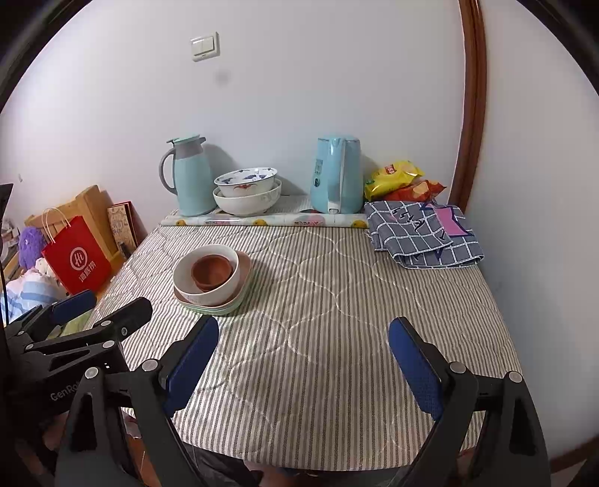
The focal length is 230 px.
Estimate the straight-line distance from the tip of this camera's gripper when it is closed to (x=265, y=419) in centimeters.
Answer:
22.0

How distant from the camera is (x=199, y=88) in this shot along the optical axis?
1.710 ft

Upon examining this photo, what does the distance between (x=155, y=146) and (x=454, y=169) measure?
1.051 metres

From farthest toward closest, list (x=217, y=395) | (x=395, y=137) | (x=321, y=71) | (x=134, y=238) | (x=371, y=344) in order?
(x=134, y=238), (x=395, y=137), (x=321, y=71), (x=371, y=344), (x=217, y=395)

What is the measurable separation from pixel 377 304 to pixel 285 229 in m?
0.297

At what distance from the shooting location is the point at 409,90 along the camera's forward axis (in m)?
0.497

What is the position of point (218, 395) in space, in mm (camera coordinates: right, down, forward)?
(-122, 199, 268)

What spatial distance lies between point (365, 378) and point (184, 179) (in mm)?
652

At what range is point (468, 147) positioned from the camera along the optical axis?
53.6 centimetres

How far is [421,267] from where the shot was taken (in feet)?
1.468

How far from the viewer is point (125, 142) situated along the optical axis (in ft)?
1.999

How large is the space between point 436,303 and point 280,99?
2.123 ft

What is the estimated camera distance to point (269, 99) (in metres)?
0.553

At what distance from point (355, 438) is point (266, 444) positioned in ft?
0.370

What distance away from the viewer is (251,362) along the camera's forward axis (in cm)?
31.2

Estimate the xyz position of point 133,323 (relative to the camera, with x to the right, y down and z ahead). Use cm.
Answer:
(-11.0, 4.4, 11.4)

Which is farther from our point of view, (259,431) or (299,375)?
(299,375)

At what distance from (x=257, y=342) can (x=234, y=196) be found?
1.245 ft

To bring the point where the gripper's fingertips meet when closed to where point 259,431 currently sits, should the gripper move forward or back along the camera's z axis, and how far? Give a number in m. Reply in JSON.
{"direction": "forward", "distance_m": 0.102}

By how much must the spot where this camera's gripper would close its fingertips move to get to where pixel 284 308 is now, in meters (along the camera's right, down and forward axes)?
(-0.035, 0.055, 0.262)

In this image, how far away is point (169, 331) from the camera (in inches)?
13.61

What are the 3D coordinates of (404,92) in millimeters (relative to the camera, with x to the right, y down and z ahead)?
(293, -476, 502)

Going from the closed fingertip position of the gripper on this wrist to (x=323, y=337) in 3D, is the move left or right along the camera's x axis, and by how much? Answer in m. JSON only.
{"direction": "right", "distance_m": 0.029}

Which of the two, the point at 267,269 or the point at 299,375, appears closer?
the point at 299,375

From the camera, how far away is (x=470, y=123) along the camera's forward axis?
1.600 ft

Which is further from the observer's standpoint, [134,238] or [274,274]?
[134,238]

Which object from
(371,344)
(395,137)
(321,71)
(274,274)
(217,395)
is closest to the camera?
(217,395)
